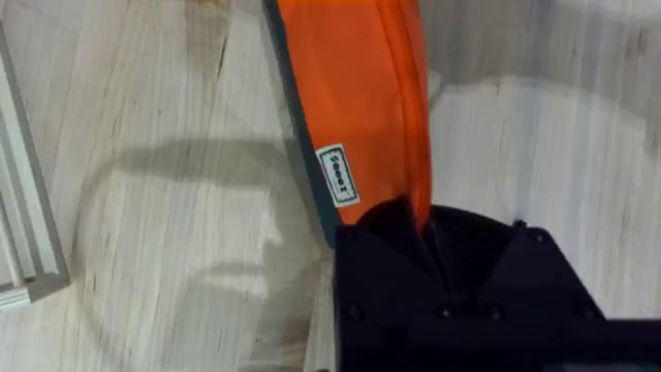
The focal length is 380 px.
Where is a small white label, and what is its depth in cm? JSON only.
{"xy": [332, 156], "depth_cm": 22.0}
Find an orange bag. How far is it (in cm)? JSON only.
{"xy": [352, 39], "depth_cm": 20.2}
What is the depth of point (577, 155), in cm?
31.1
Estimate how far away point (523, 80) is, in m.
0.30
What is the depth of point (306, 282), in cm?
27.1
